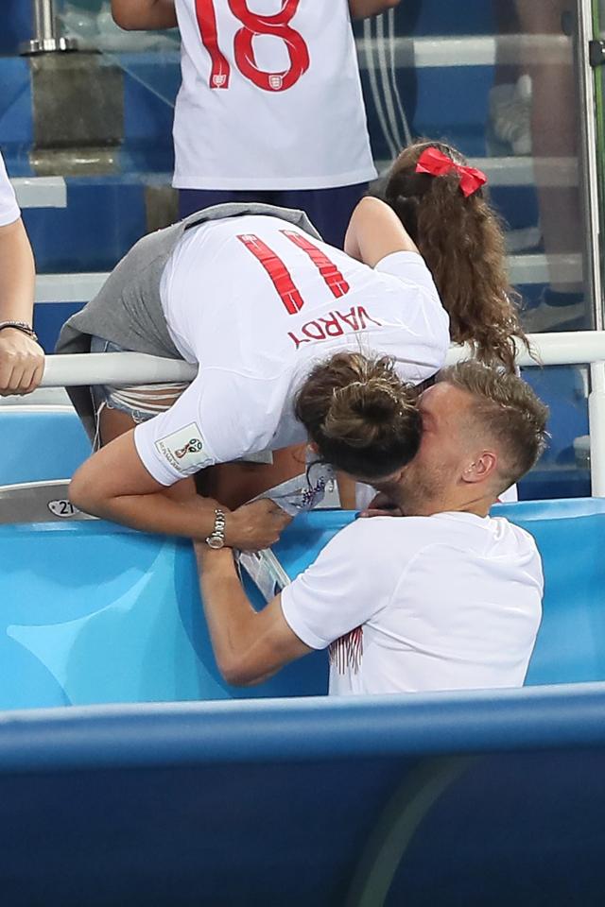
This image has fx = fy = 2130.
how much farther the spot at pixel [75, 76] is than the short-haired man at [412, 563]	2.0 metres
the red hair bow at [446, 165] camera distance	3.9 metres
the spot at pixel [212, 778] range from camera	2.5 metres
